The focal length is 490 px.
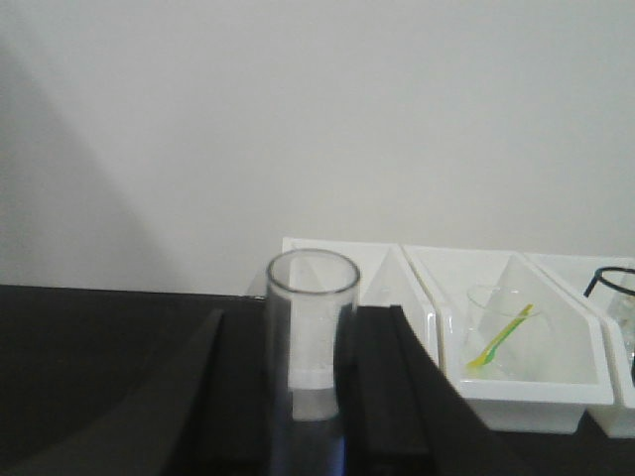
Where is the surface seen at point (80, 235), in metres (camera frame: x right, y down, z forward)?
(-0.318, 0.026, 0.688)

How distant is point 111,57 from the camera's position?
0.625 meters

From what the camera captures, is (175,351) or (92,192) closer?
(175,351)

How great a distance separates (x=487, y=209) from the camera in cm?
68.8

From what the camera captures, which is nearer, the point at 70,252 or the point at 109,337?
the point at 109,337

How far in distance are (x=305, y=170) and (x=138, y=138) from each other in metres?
0.227

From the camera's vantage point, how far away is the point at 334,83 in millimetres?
637

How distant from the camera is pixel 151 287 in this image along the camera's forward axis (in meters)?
0.712

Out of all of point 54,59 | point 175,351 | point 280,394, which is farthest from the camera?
point 54,59

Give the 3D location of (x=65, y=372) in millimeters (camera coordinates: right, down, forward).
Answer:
(-258, 166, 524)

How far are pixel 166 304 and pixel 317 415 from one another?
62.6 centimetres

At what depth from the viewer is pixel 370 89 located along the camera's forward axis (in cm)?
64.1

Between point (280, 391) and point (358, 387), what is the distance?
0.051ft

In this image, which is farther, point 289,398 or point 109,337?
point 109,337

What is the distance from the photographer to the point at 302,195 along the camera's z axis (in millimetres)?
678

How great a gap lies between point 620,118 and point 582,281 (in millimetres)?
226

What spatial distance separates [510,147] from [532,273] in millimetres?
182

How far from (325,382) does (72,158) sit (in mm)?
657

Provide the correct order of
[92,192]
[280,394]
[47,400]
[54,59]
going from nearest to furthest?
[280,394] < [47,400] < [54,59] < [92,192]

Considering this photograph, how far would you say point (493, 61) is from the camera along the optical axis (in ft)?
2.078

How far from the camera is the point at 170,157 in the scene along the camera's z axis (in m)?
0.661

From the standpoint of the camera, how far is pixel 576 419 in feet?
1.532

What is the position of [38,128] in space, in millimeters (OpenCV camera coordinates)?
(-355, -117, 648)
